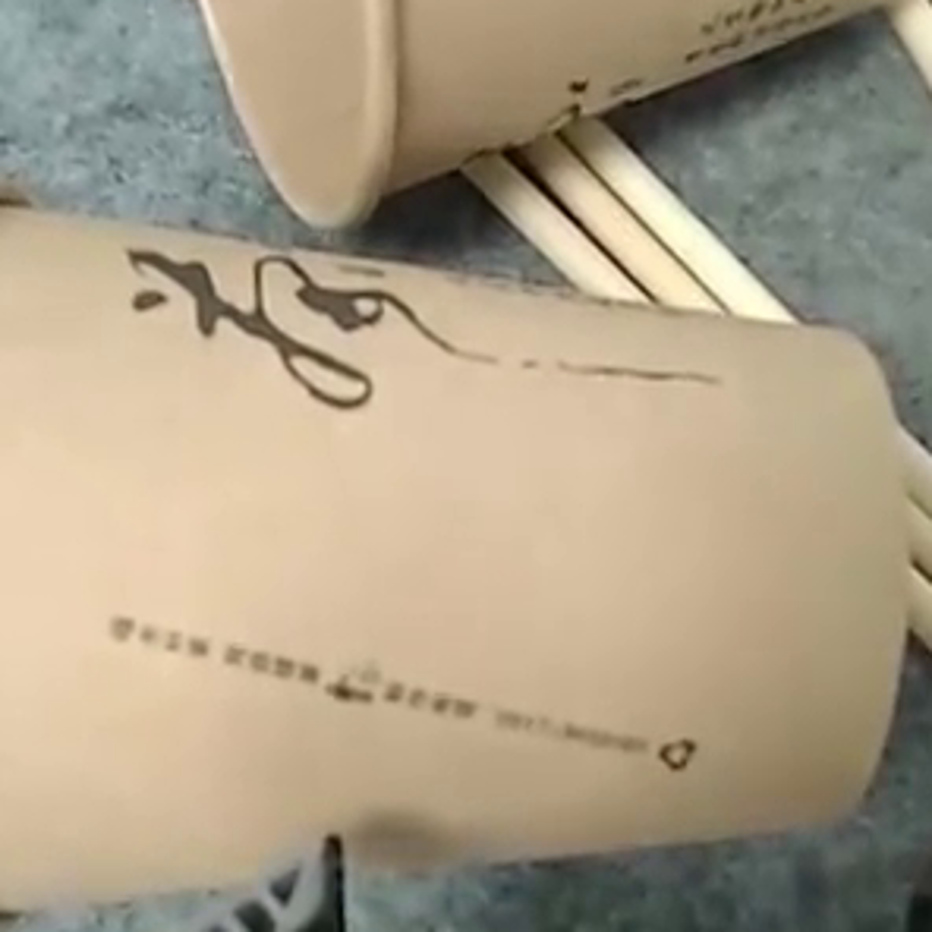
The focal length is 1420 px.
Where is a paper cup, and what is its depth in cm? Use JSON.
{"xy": [272, 552], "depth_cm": 11.8}
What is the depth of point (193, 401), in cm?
11.9
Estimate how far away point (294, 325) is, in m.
0.12
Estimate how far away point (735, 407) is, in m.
0.13
